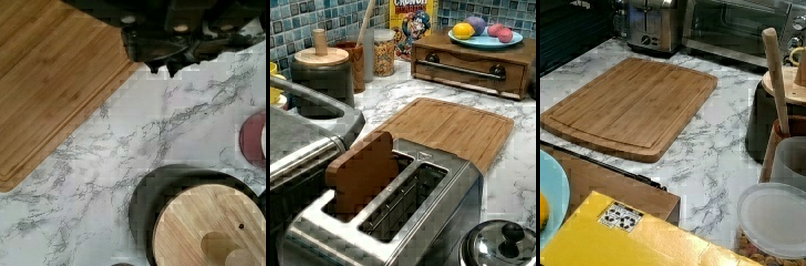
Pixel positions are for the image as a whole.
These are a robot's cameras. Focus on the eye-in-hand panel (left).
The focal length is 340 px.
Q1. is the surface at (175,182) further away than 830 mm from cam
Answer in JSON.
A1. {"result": false}

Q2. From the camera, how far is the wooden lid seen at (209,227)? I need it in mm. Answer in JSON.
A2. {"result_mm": 417}

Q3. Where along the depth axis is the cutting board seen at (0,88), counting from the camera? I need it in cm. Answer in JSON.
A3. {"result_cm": 51.2}

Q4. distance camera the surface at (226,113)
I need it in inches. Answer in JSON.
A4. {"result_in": 23.4}

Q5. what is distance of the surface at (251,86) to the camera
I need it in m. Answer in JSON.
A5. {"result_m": 0.602}

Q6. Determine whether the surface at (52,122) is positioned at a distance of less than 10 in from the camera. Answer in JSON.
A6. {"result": false}

